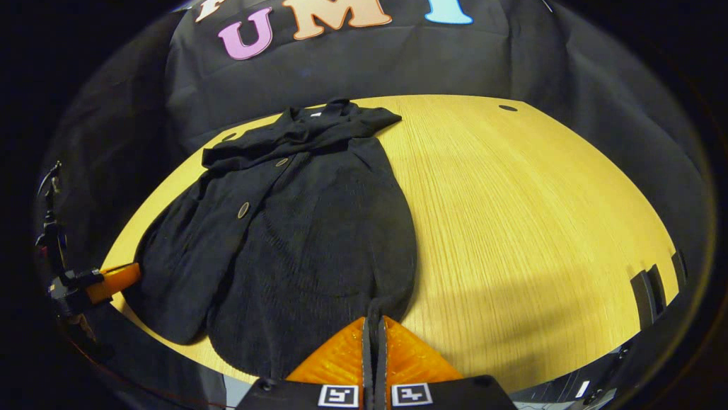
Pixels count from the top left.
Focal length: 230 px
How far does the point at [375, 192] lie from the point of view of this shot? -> about 23.9 cm
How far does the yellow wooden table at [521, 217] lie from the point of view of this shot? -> about 19.6 cm
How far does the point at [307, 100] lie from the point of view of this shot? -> about 84.2 cm
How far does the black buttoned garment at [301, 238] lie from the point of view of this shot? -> about 20.0 cm
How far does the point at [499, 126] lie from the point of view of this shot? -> about 39.9 cm
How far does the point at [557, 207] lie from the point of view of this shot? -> about 20.1 cm
